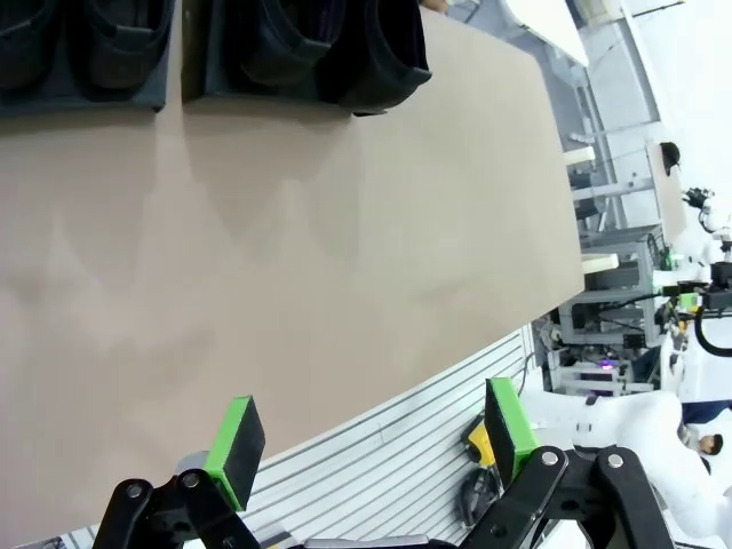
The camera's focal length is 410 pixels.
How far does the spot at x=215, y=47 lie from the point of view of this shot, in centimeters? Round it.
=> approx. 32 cm
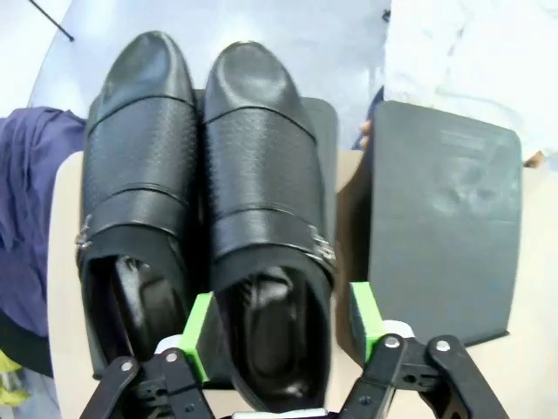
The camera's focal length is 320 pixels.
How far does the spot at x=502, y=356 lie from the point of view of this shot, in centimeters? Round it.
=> approx. 36 cm
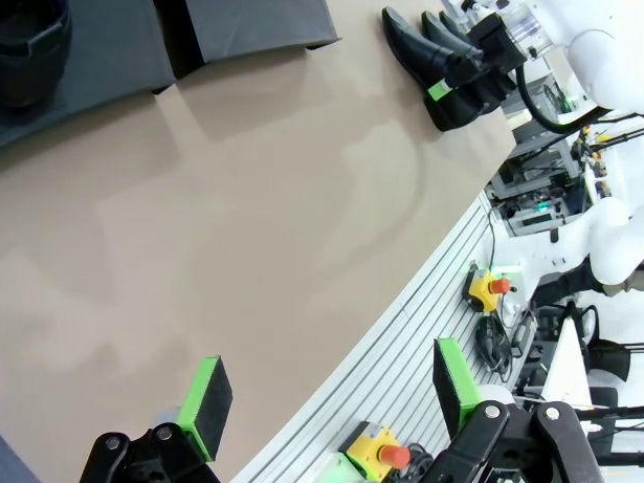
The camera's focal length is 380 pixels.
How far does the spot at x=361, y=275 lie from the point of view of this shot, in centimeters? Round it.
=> approx. 49 cm
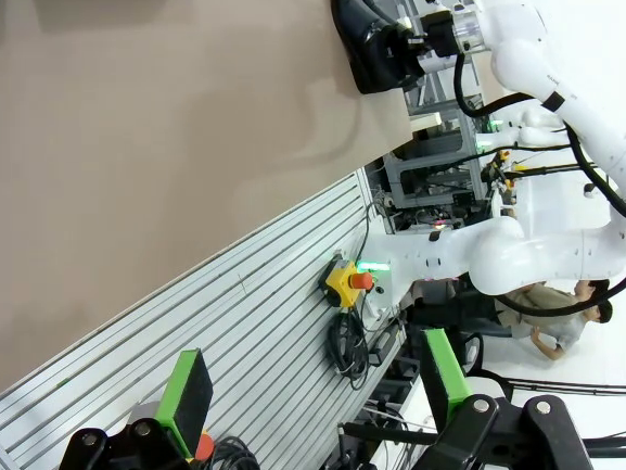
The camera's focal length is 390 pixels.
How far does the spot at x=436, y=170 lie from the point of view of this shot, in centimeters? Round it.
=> approx. 268 cm
